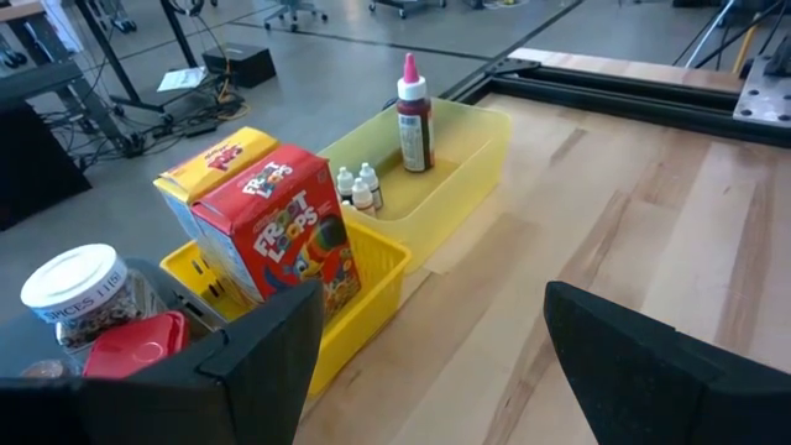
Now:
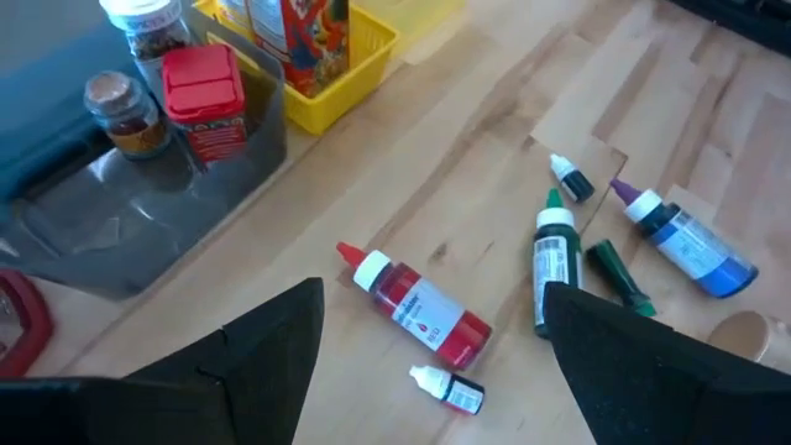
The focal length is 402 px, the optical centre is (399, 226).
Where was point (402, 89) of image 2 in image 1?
[428, 310]
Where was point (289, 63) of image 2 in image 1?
hidden
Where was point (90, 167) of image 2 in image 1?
out of view
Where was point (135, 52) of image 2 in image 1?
[62, 342]
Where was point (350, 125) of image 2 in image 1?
[360, 373]
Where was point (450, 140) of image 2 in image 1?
[500, 382]
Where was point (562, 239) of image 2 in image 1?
out of view
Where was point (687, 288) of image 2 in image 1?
out of view
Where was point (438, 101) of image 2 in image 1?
[477, 322]
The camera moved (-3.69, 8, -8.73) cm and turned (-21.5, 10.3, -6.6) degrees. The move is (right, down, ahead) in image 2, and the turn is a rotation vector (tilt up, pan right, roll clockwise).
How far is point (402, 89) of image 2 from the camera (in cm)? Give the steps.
In image 1: (428, 310)
Lens distortion: small
Without the rotation = (428, 310) rotated by (21.5, -10.3, 6.6) degrees = (354, 156)
Shift in y = 156 - 89 = 67 px
Pixels from centre = 156 - 226 = -70 px
Depth = (focal length * move down - pixels from centre * move ahead) / shift = (402 * 8 - (-70) * (-8.73)) / 67 = (3216 - 611.1) / 67 = 2604.9 / 67 = 38.9 cm
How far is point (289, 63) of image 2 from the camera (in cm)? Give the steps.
In image 1: hidden, so can't triangulate
Depth: about 31.7 cm
